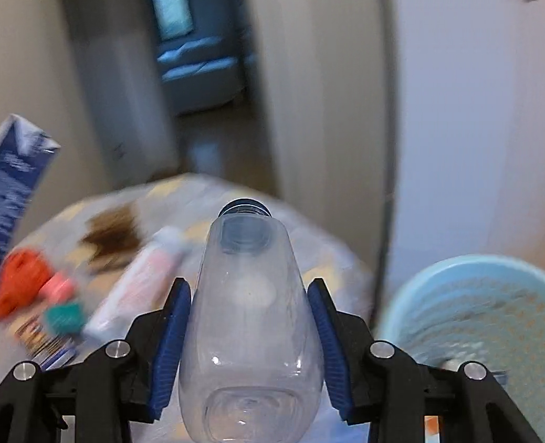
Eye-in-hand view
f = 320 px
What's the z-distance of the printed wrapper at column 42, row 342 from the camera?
28.3 centimeters

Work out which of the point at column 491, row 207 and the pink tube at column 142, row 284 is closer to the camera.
the pink tube at column 142, row 284

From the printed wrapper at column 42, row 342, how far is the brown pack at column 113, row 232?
18.0 centimeters

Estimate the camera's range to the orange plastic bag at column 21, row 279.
33.6 centimeters

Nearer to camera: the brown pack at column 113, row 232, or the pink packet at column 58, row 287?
the pink packet

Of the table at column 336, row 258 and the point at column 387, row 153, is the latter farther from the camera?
yep

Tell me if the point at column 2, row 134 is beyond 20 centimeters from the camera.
nope

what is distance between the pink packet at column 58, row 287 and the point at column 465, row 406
43.5 centimeters

